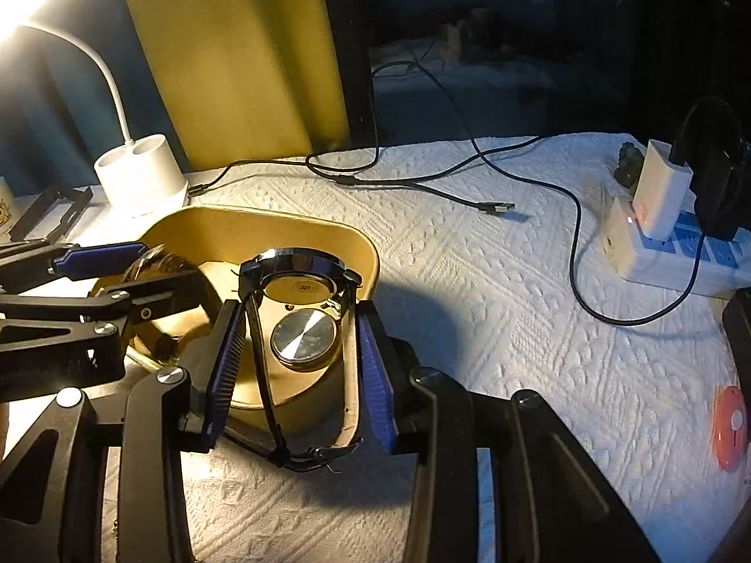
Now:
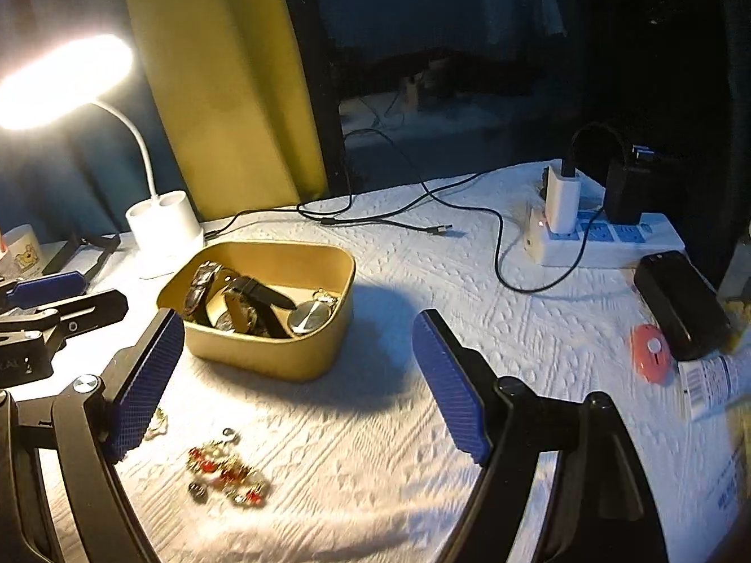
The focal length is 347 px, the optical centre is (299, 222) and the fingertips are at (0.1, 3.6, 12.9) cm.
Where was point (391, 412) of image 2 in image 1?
[404, 507]
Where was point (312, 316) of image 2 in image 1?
[307, 337]
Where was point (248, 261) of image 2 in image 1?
[229, 235]
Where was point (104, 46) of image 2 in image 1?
out of view
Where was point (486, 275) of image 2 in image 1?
[559, 286]
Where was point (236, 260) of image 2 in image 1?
[213, 232]
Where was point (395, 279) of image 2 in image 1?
[434, 278]
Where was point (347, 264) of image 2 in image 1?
[366, 252]
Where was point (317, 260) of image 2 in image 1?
[324, 243]
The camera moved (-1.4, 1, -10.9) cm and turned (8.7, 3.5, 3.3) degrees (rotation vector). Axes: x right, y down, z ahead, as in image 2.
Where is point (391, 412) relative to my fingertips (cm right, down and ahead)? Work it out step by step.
Same point in image 1: (404, 507)
Lens distortion: too large to triangulate
Depth by eye ≈ 20.2 cm
Right of the camera ≈ 6.2 cm
Down from the camera ≈ 12.7 cm
Offset = (right, down, depth) - fingertips = (6.2, 12.7, 20.2) - (0.1, 3.6, 12.9) = (6.1, 9.1, 7.3) cm
Between the fingers? no
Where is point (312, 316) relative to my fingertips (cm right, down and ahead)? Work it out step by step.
Same point in image 1: (307, 337)
Lens distortion: small
Corrected for the turn = (307, 337) rotated by (-8.7, -3.5, -3.3) degrees = (294, 399)
Disparity in y = 399 - 316 = 83 px
Pixels from centre = 399 - 222 = 177 px
Depth = (focal length * move down - pixels from centre * move ahead) / disparity = (347 * 1 - 177 * (-10.9)) / 83 = (347 - (-1929.3)) / 83 = 2276.3 / 83 = 27.4 cm
Right of the camera ≈ 1.1 cm
Down from the camera ≈ 7.6 cm
Offset = (right, down, depth) - fingertips = (1.1, 7.6, 27.4) - (0.1, 3.6, 12.9) = (1.0, 4.0, 14.5) cm
Between the fingers? no
